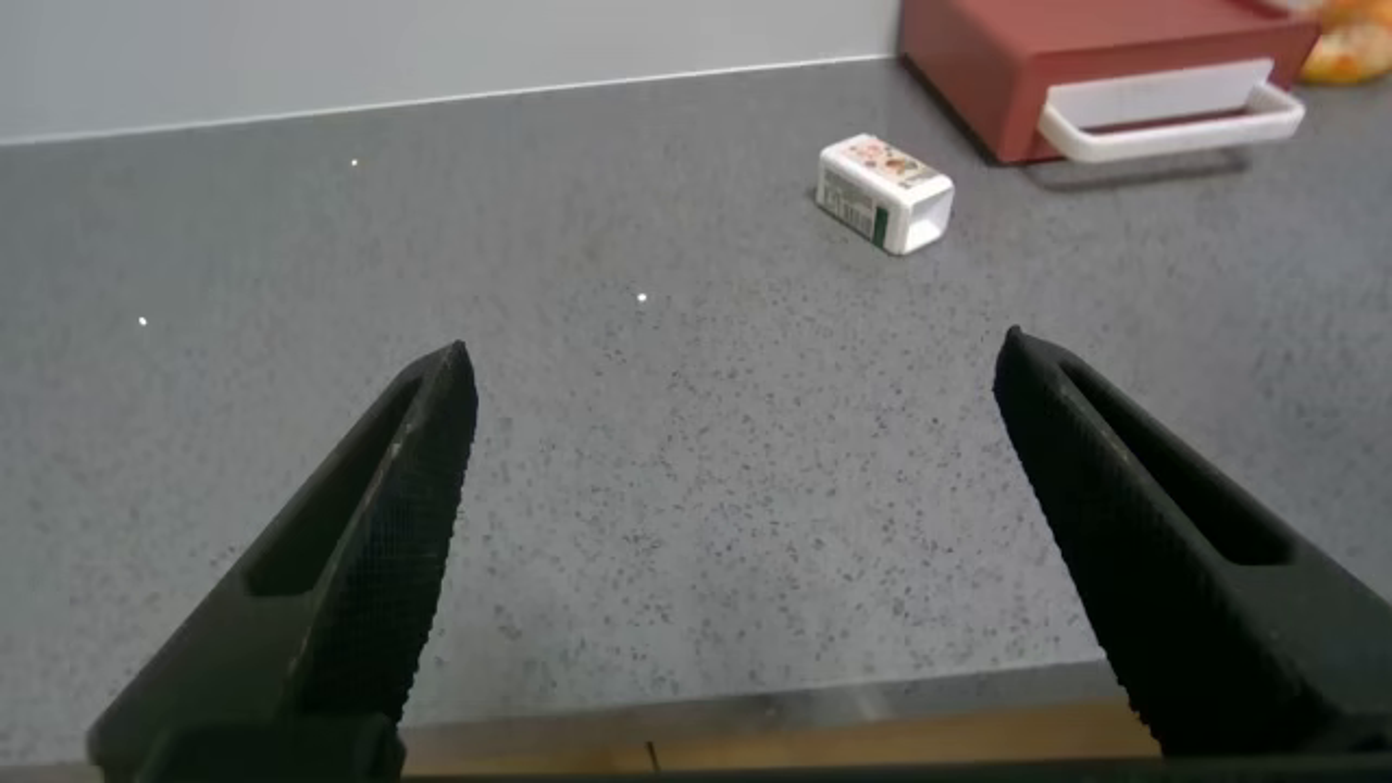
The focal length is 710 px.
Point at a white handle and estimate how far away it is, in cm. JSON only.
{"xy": [1134, 98], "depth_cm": 46.1}
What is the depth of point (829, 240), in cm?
45.0
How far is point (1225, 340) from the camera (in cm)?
36.4
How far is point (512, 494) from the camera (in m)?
0.325
